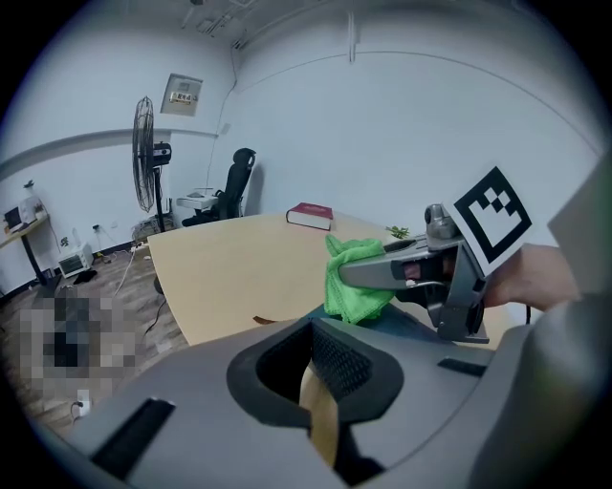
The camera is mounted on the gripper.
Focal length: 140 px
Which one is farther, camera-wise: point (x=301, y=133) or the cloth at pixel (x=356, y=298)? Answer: point (x=301, y=133)
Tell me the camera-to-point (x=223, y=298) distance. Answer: 179 mm
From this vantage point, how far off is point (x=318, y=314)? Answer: 170 mm
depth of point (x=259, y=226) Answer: 462 mm
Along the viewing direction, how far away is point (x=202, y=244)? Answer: 296 mm
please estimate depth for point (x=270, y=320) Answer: 164 mm
